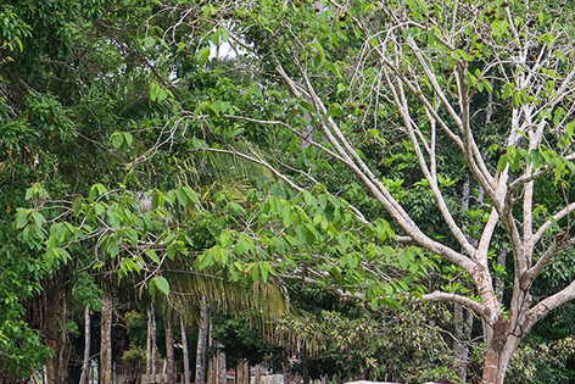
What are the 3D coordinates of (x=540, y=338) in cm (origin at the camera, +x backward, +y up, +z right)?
(-2125, -313, 540)

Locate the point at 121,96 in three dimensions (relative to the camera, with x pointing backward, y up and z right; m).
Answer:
(-16.35, 1.49, -2.60)

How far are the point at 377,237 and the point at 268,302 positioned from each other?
16.8ft

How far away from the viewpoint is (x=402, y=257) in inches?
481

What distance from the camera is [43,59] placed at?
48.2 ft

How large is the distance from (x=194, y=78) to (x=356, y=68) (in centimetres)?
241

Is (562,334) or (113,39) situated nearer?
(113,39)

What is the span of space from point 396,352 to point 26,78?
8.82 m

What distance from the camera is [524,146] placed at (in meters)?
19.6

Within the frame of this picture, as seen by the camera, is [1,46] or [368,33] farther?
[368,33]

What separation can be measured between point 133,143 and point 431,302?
7220 mm

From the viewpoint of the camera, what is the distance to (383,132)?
20761 mm

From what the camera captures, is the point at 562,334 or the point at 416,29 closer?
the point at 416,29

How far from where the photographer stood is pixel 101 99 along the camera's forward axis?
15.2 meters

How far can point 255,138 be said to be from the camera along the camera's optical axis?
680 inches

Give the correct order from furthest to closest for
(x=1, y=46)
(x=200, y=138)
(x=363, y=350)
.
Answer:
(x=363, y=350), (x=200, y=138), (x=1, y=46)

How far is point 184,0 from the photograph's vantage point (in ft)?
46.6

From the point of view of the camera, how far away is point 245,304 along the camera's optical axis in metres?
19.4

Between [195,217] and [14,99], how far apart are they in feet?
12.1

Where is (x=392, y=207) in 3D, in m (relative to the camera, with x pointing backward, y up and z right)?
(-15.71, -0.25, 1.64)

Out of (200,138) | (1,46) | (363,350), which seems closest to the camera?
(1,46)

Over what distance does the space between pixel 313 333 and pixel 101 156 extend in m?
6.09

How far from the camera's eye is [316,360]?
22.2 metres
